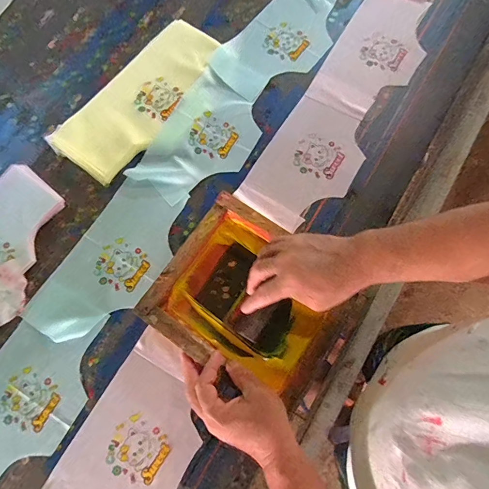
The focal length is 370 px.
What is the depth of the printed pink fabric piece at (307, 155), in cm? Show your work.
Edge pixels: (346, 113), (270, 221)
Real size ≈ 22.3 cm
Size in pixels = √((346 − 270)² + (221 − 113)²) = 132 px
Depth = focal length × real size / size in pixels = 370 × 22.3 / 132 = 62.5 cm
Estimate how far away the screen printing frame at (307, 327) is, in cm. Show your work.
Edge pixels: (179, 248), (325, 359)
Real size ≈ 27.1 cm
Size in pixels = √((325 − 179)² + (359 − 248)²) = 183 px
Depth = focal length × real size / size in pixels = 370 × 27.1 / 183 = 54.8 cm
